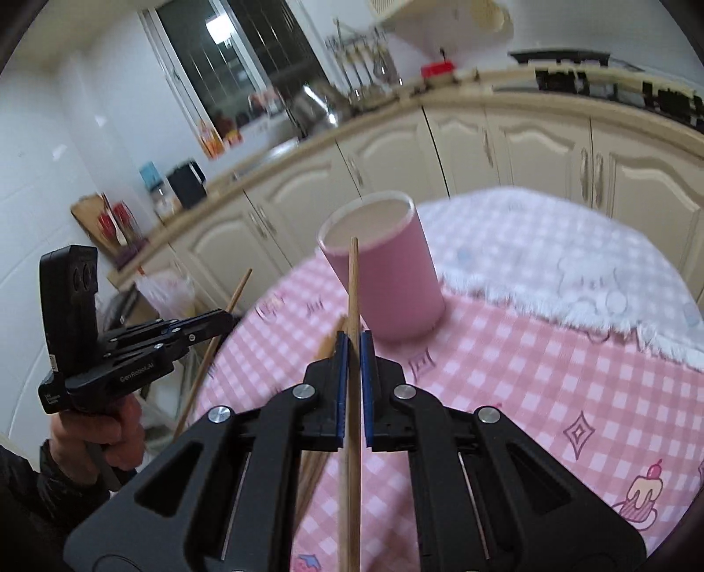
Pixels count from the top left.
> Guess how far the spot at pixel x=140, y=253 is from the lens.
1044 millimeters
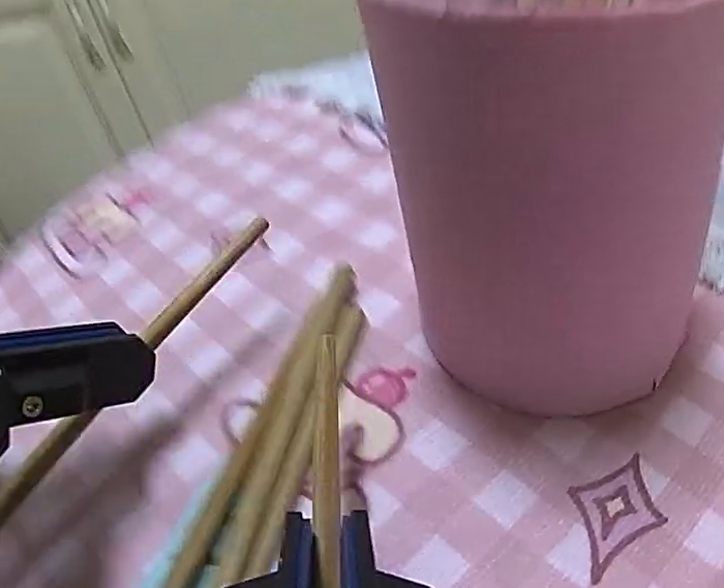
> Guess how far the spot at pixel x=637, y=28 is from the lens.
88 millimeters
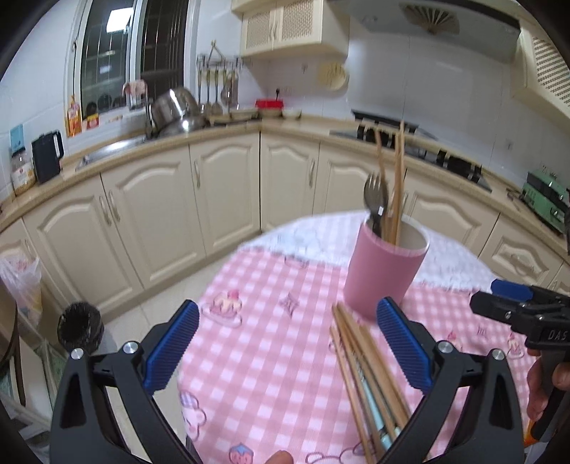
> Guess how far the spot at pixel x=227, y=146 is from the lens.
1031 millimeters
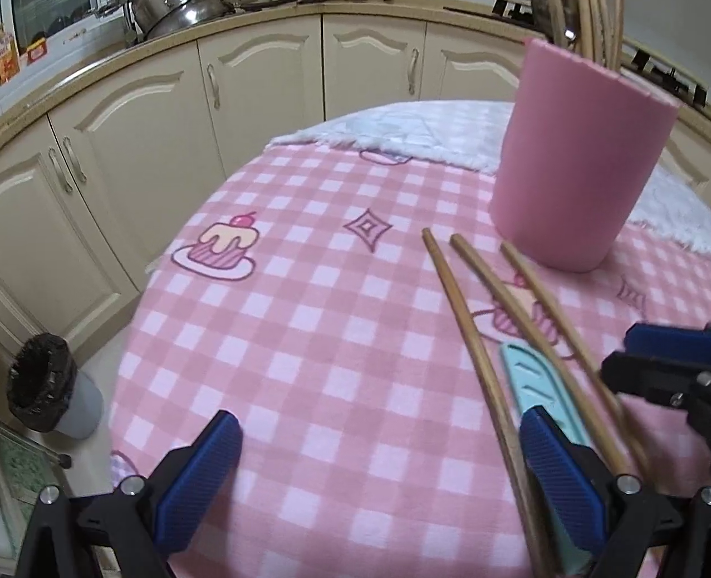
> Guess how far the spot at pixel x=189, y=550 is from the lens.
82 millimeters
